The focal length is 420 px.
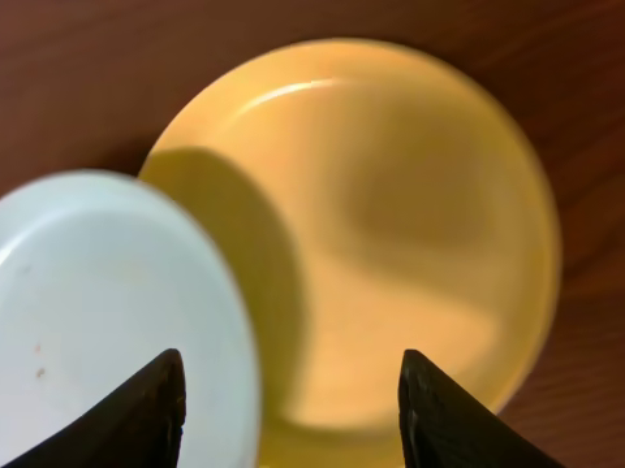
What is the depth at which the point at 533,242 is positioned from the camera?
18.0 cm

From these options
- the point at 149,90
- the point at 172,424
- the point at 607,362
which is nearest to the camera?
the point at 172,424

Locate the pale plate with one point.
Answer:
[69, 339]

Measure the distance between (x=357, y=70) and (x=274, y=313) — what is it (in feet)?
0.405

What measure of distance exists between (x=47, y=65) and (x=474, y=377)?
30.6 cm

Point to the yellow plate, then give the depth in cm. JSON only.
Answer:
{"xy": [396, 222], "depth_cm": 19.5}

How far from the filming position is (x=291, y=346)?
0.197 metres

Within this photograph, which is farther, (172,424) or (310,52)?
(310,52)

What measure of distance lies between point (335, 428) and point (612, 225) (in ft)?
0.478

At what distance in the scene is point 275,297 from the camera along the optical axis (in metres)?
0.201

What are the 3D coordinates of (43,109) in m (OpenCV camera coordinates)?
(-0.172, -0.079, 0.257)

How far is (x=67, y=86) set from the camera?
25.6 cm

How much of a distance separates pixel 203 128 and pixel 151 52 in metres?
0.081

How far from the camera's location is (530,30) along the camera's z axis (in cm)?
20.1

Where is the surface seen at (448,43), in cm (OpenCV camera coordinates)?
(6.6, -9.3, 20.8)

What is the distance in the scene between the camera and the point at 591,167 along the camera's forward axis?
18.7 centimetres

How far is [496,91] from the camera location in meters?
0.200

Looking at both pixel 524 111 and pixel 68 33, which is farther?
pixel 68 33

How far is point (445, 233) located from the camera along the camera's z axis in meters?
0.191
